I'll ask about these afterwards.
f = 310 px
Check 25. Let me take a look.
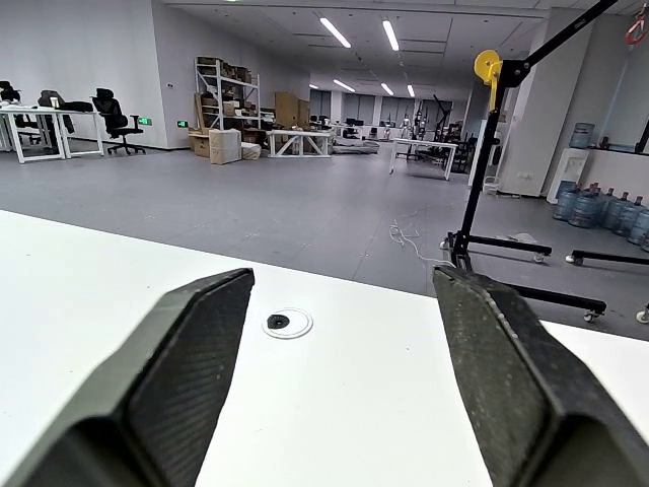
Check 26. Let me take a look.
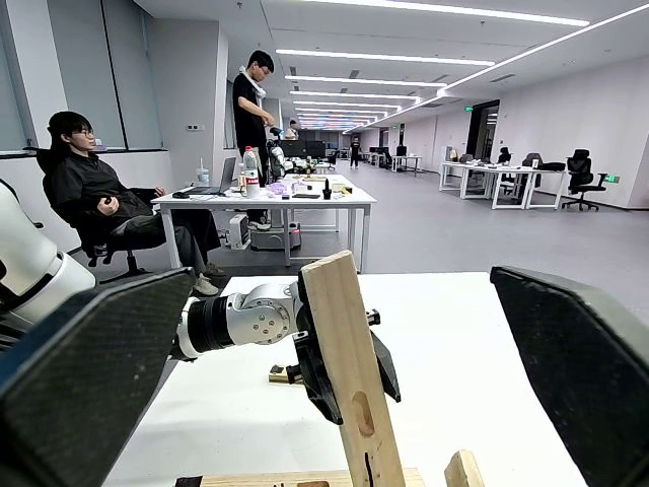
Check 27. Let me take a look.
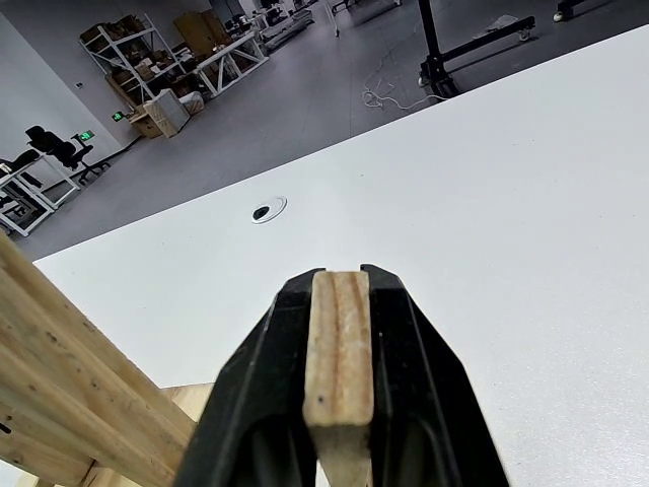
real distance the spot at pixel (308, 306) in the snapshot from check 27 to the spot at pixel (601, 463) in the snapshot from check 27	6.8 in
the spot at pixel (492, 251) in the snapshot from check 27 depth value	9.6 in
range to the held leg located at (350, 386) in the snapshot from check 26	8.2 in
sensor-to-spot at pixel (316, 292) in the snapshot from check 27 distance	2.8 in
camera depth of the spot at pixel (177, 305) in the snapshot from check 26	3.4 in
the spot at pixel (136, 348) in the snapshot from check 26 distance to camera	2.7 in
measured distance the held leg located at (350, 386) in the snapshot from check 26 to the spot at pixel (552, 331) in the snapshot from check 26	6.4 in
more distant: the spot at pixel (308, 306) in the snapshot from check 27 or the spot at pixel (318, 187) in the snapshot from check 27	the spot at pixel (318, 187) in the snapshot from check 27
